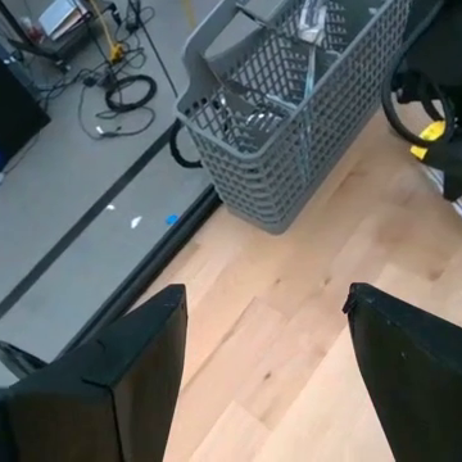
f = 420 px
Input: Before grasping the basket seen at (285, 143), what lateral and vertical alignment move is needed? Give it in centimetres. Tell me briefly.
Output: That's 4.2 cm right and 0.5 cm up.
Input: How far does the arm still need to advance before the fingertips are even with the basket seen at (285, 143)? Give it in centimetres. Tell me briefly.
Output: That'd be 29.4 cm.
